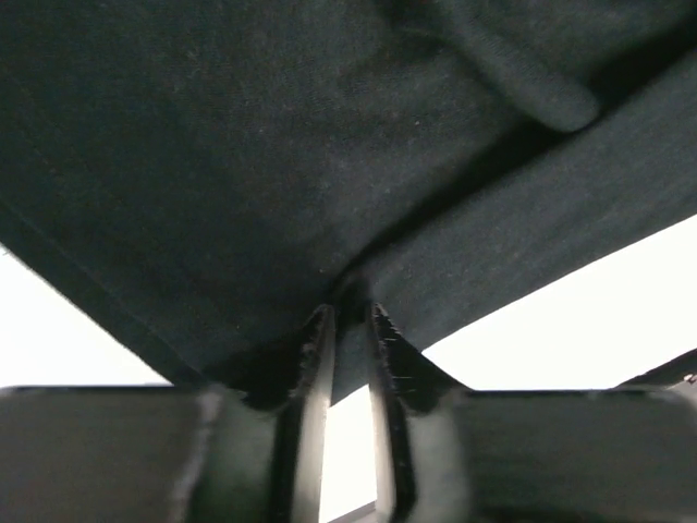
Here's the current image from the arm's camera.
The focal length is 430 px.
Relative to the camera, the black cloth seen at (350, 331) sits at a depth of one hundred forty-four millimetres.
Measured point to point, the black cloth seen at (350, 331) and the surface at (271, 69) are eighty-six millimetres apart.
The camera is separated from the surface at (288, 185) by one hundred ten millimetres.
In this image, the depth of the surface at (294, 218) is roughly one hundred seventeen millimetres.
